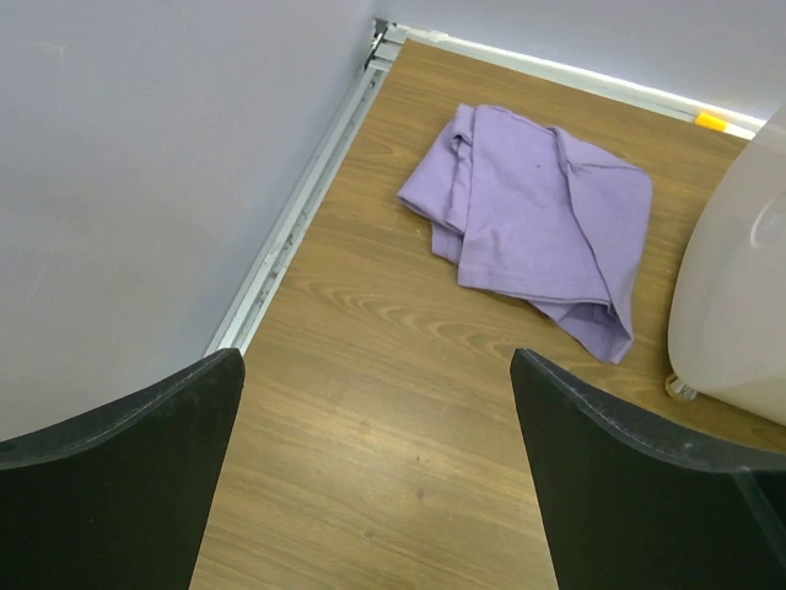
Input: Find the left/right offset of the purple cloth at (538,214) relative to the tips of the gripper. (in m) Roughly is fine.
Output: Right by 0.13 m
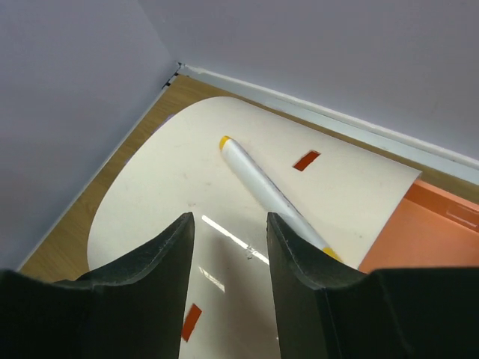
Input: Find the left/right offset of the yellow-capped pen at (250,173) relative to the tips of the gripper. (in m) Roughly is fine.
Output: Right by 0.01 m
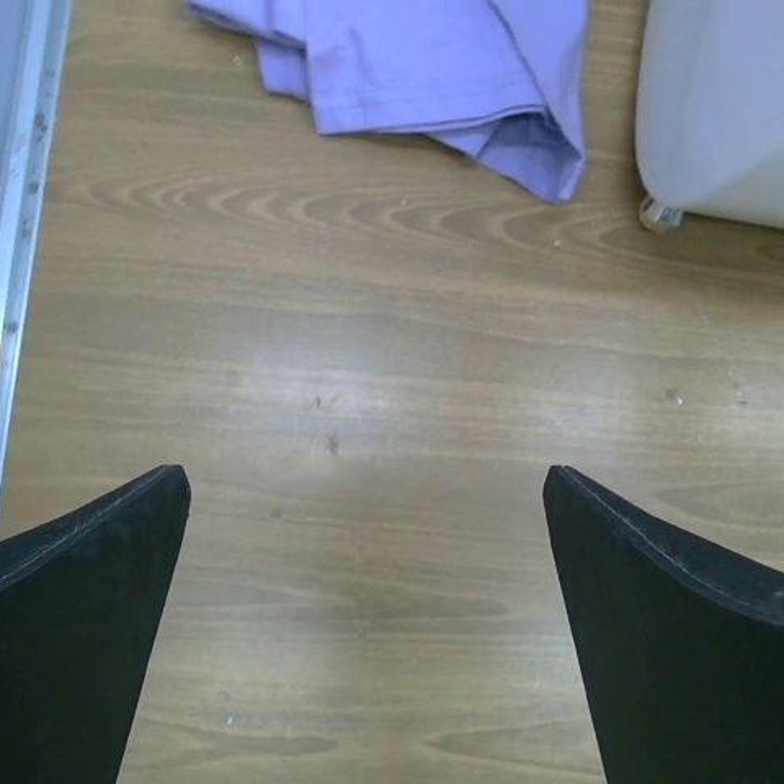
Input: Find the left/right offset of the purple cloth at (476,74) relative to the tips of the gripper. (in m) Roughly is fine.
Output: Right by 0.05 m
